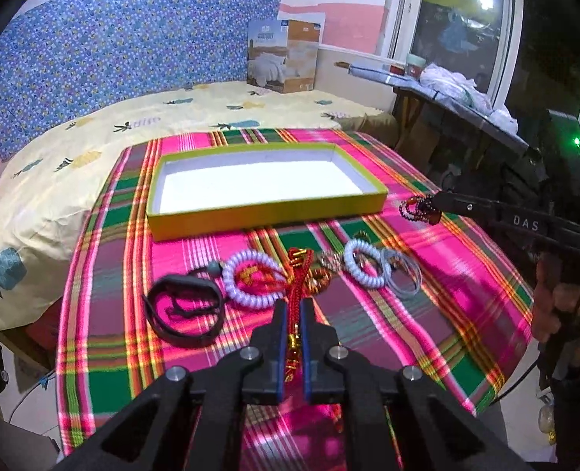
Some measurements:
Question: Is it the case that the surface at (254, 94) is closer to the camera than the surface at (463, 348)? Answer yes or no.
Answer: no

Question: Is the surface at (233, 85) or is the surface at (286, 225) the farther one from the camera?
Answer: surface at (233, 85)

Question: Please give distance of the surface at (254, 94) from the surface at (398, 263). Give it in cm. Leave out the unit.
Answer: 133.5

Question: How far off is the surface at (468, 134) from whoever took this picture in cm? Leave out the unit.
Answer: 92.2

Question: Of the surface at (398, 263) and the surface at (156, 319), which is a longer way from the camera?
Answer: surface at (398, 263)

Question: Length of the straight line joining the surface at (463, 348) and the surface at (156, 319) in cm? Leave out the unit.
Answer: 26.3

